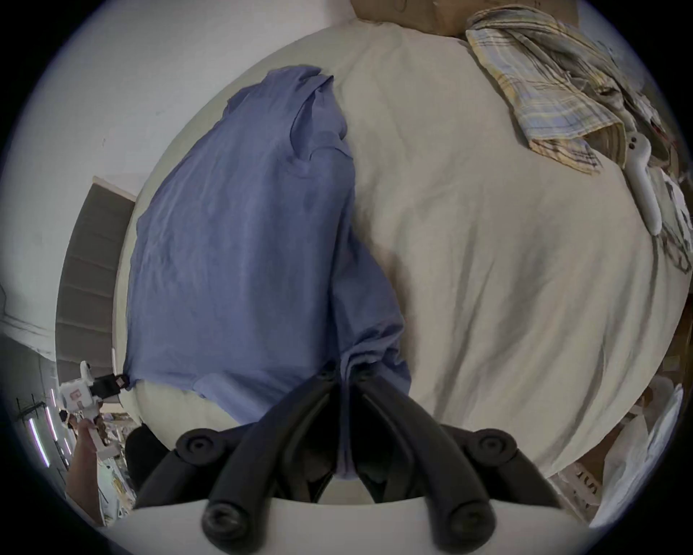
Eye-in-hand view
Question: distance from camera to point 352,276, in metres?
Answer: 0.125 metres

Question: How far from the camera would you say point 325,288 is, in metres?
Answer: 0.130 metres

Question: In this picture, how far from the camera is point 173,232, in metres?
Answer: 0.238 metres

Question: what is distance of point 327,195 to the camera
Use metres.
Answer: 0.139 metres

Question: Estimate how far from the lens point 278,189 is. Use metres.
Answer: 0.163 metres

Question: how far is it point 441,385 to point 278,189
Use metres.
Answer: 0.190 metres

Question: How long would a straight line from point 352,276 to point 246,395 be, in metres?
Answer: 0.136 metres

